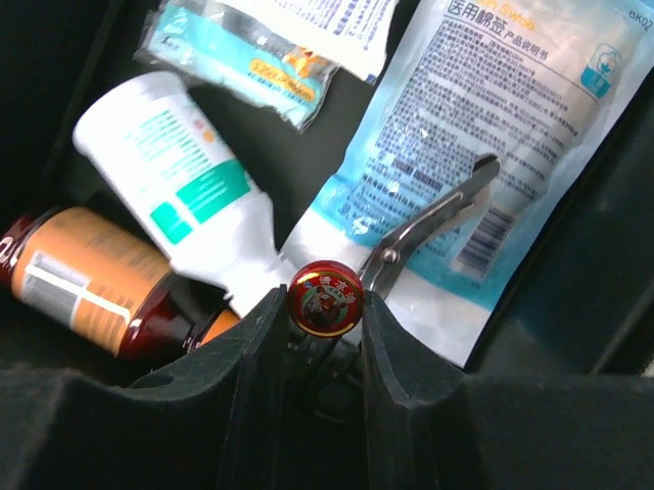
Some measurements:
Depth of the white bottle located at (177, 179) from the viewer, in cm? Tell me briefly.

About 15.6 cm from the camera.

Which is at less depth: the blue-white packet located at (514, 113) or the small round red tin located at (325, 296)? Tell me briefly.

Closer: the small round red tin

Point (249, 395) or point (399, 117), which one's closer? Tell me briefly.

Point (249, 395) is closest.

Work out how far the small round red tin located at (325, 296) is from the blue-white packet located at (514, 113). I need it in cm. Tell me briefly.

Best guess: 10.1 cm.

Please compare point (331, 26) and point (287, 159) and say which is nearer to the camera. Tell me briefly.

Pretty sure it's point (331, 26).

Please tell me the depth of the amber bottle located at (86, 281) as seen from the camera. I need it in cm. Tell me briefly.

About 16.7 cm from the camera.

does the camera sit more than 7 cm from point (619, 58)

yes

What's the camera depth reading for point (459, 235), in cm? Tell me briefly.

Approximately 17.8 cm.

